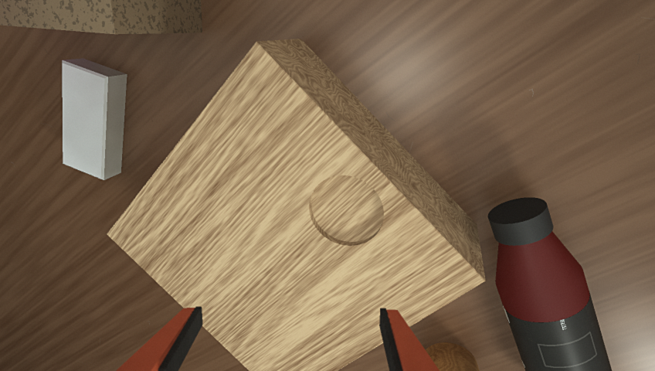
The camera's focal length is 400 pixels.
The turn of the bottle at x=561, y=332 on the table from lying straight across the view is 66°.
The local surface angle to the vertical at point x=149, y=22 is 0°.
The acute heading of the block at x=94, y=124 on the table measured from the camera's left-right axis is 74°.
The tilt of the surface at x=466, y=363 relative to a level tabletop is 86°.
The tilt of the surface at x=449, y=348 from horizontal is 82°.
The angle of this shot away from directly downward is 26°.
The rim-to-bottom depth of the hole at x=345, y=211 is 4 mm.
